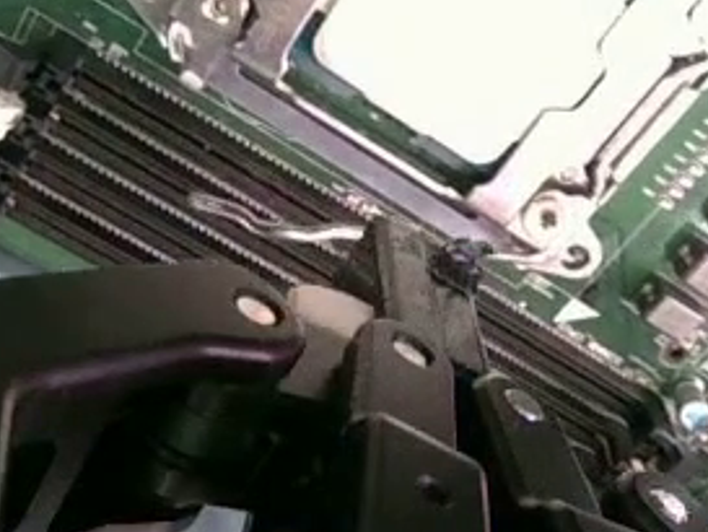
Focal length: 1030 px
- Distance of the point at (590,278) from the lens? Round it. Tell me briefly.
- The point at (590,278) sits 20 cm from the camera.
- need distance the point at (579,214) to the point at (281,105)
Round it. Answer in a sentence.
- The distance from the point at (579,214) to the point at (281,105) is 6 cm.
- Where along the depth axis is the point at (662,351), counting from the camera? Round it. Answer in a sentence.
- In camera coordinates, the point at (662,351) has a depth of 21 cm.
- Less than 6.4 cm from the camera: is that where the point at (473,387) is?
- No
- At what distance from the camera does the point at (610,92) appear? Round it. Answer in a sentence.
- The image puts the point at (610,92) at a depth of 18 cm.
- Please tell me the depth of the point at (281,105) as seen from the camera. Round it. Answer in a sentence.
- The point at (281,105) lies at roughly 19 cm from the camera.
